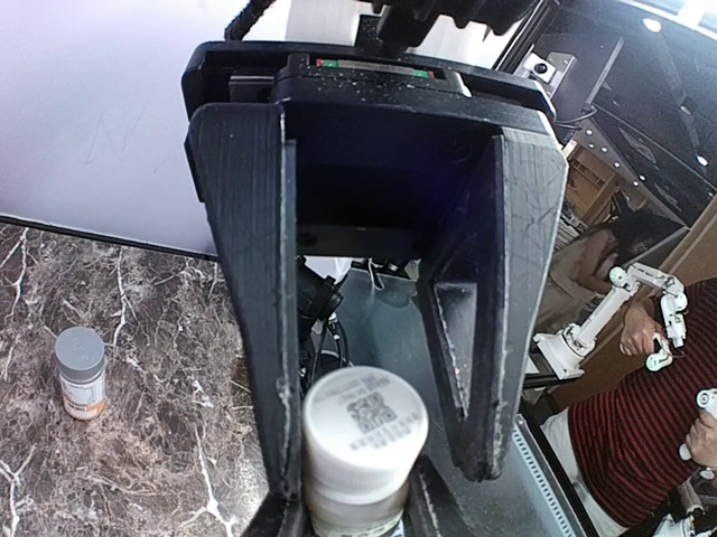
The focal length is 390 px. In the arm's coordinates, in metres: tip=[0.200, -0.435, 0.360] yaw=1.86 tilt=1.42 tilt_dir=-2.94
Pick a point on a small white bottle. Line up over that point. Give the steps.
Small white bottle: pixel (364, 422)
Going straight down, the gripper lands at: (358, 473)
Offset right in the image ≈ -0.014 m
Offset up in the image ≈ -0.004 m
Image right, in the arm's axes = (cos(yaw), sin(yaw)) = (cos(1.86), sin(1.86)) = (-0.285, 0.958)
Image up, in the arm's axes = (-sin(yaw), cos(yaw)) = (-0.958, -0.285)
Move = offset right * image right + offset up * image up = -0.014 * (-0.285, 0.958) + (-0.004) * (-0.958, -0.285) = (0.008, -0.012) m
New position = tip + move = (0.200, -0.435) + (0.008, -0.012) = (0.208, -0.447) m
Length of the move = sqrt(0.008^2 + (-0.012)^2) = 0.014 m
Lined up before the move (within 0.02 m)? 0.014 < 0.02, so yes
